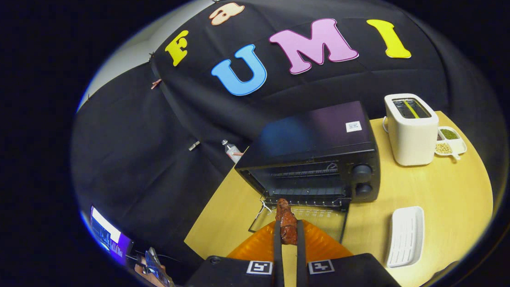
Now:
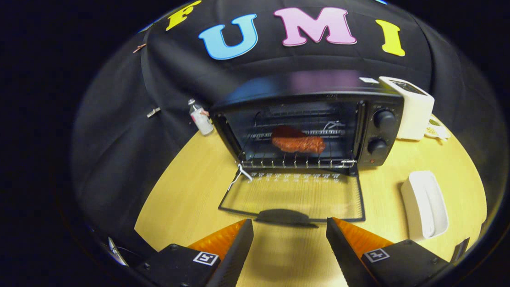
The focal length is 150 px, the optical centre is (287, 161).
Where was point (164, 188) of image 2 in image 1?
[211, 212]
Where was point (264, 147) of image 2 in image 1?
[284, 183]
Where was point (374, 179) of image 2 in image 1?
[367, 212]
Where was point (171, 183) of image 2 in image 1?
[217, 208]
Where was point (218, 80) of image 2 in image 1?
[245, 115]
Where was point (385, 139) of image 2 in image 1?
[369, 183]
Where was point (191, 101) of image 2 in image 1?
[224, 141]
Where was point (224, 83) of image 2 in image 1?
[251, 117]
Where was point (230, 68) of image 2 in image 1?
[252, 102]
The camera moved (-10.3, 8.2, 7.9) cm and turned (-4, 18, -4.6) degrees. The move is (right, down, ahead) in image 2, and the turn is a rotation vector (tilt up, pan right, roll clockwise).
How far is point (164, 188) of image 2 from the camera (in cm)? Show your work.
Match in image 1: (211, 212)
Lens distortion: too large to triangulate
Estimated depth ≈ 36.2 cm
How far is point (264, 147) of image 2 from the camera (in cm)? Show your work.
Match in image 1: (284, 183)
Lens distortion: small
With the camera's turn undone = (284, 183) rotated by (4, -18, 4.6) degrees = (234, 171)
Parallax in x = 234 - 264 = -30 px
Pixels from centre = 234 - 287 = -53 px
Depth = (focal length · move right - pixels from centre · move ahead) / parallax = (150 · (-10.3) - (-53) · 7.9) / (-30) = (-1545 - (-418.7)) / (-30) = -1126.3 / (-30) = 37.5 cm
